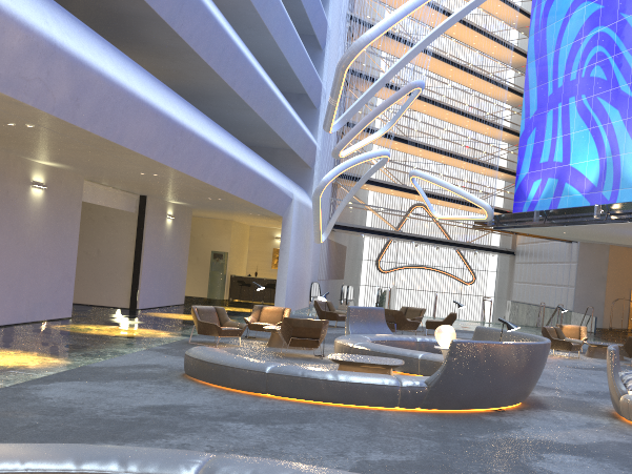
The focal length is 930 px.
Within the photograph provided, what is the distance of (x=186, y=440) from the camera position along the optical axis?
895cm

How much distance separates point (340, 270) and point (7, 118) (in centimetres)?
4175

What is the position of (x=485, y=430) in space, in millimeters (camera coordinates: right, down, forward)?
(2017, 2310, 10922)

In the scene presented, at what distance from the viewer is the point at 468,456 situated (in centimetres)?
920

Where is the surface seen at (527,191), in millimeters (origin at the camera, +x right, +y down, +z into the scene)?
(9360, -2015, 40766)

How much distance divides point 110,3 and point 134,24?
5.22ft

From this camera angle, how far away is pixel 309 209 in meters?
38.2

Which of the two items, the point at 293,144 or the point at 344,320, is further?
the point at 293,144

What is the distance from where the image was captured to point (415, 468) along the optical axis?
27.7 feet

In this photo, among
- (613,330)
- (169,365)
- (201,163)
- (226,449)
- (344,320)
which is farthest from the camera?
(613,330)

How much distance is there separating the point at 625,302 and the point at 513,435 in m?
39.0

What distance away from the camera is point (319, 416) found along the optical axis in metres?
11.0

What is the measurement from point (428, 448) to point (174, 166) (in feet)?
35.4

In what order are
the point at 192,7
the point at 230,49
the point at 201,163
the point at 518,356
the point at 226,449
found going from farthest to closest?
the point at 230,49 → the point at 201,163 → the point at 192,7 → the point at 518,356 → the point at 226,449

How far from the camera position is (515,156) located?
197ft

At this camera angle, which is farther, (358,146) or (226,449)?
(358,146)

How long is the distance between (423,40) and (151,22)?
11.0m

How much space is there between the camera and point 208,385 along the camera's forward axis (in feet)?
42.6

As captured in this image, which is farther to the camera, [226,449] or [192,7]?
[192,7]

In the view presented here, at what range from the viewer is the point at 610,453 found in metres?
9.98

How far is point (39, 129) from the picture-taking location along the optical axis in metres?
14.6

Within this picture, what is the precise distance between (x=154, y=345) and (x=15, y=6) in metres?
8.60

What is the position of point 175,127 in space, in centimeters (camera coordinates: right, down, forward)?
(-258, -201, 1765)
